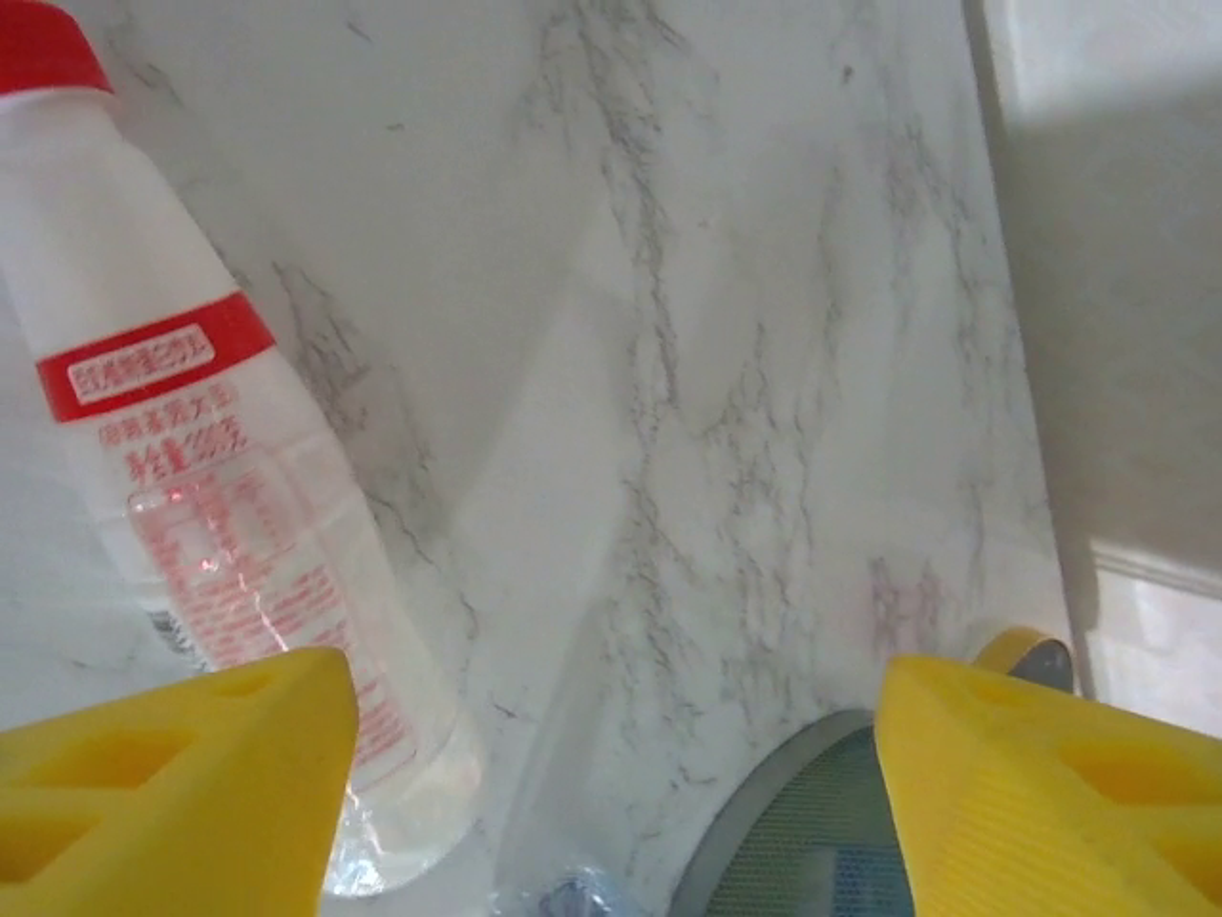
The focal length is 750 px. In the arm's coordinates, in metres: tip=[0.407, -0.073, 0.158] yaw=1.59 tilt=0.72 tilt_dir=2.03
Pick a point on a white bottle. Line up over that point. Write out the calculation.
White bottle: pixel (214, 476)
Going straight down, the gripper lands at: (352, 508)
Offset right in the image ≈ -0.028 m
Offset up in the image ≈ 0.012 m
Image right, in the arm's axes = (cos(yaw), sin(yaw)) = (cos(1.59), sin(1.59)) = (-0.019, 1.000)
Image up, in the arm's axes = (-sin(yaw), cos(yaw)) = (-1.000, -0.019)
Move = offset right · image right + offset up · image up = -0.028 · (-0.019, 1.000) + 0.012 · (-1.000, -0.019) = (-0.011, -0.028) m
Target = tip + move = (0.407, -0.073) + (-0.011, -0.028) = (0.396, -0.101) m
Distance to move = √((-0.011)² + (-0.028)²) = 0.030 m
Lined up already (within 0.02 m)? 0.030 ≥ 0.02, so no
